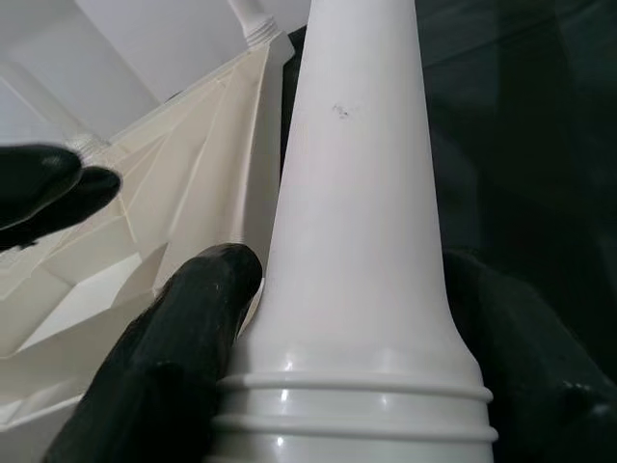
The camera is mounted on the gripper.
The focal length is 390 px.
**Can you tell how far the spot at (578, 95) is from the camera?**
20.2 cm

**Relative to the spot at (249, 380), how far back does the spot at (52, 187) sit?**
7.3 cm

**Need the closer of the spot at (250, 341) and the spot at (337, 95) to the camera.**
The spot at (250, 341)

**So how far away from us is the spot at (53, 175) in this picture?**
13.2 cm

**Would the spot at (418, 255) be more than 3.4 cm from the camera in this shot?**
Yes

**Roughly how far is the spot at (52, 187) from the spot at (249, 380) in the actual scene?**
11.3 cm

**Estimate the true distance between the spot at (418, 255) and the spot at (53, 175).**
12.4 cm

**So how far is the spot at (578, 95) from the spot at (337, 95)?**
17.3 cm

